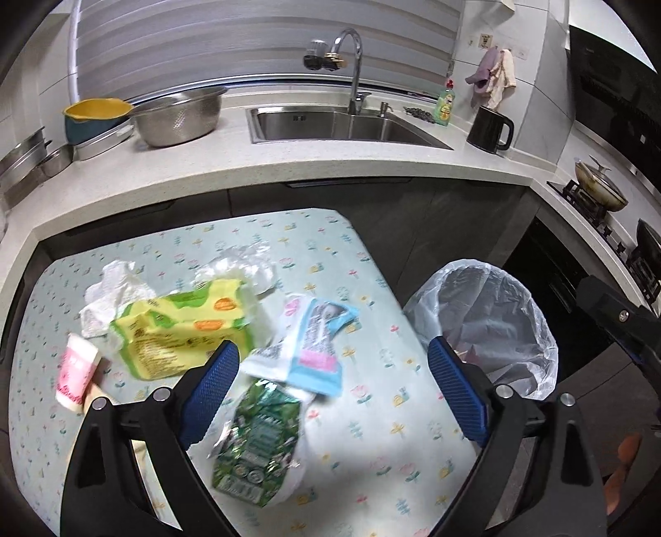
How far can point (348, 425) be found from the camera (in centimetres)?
21.0

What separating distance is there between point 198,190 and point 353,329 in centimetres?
35.8

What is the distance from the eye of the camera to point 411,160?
0.514 m

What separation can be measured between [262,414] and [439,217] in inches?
27.78

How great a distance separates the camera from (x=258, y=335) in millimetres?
224

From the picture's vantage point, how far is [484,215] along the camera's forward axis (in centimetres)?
78.7

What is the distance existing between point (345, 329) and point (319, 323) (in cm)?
7.6

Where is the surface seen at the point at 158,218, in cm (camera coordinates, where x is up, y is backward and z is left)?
(9.6, -40.3, 33.3)

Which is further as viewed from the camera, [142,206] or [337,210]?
[337,210]

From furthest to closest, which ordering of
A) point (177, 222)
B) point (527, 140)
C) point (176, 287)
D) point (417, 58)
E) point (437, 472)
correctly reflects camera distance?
1. point (417, 58)
2. point (527, 140)
3. point (177, 222)
4. point (176, 287)
5. point (437, 472)

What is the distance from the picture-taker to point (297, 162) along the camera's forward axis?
17.18 inches

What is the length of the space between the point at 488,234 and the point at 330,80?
90.3 centimetres

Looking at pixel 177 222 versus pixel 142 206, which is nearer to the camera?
pixel 142 206

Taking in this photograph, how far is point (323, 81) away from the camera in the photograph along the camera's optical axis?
83.6 centimetres

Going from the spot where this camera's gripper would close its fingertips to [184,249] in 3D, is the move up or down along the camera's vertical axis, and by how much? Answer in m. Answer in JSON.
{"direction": "up", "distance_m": 0.064}

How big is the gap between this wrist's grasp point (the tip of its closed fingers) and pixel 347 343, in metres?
0.152

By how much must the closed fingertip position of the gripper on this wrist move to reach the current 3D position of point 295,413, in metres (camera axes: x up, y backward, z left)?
(-0.082, -0.050, 0.029)

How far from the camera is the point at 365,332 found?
0.285 metres

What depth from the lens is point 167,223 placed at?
418 millimetres

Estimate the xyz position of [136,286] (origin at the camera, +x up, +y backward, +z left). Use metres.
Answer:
(-0.021, -0.238, 0.233)

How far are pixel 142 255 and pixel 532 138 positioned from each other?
1.363 m

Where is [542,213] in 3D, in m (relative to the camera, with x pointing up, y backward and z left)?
(0.211, -0.708, -0.809)

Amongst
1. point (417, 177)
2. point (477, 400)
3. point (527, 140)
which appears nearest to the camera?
point (477, 400)

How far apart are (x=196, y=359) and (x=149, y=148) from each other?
1.909 ft

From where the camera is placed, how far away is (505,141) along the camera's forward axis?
0.739 m

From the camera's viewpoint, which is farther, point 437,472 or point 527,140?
point 527,140

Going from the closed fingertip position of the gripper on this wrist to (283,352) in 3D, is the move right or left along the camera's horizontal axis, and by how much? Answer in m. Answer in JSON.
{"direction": "left", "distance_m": 0.039}
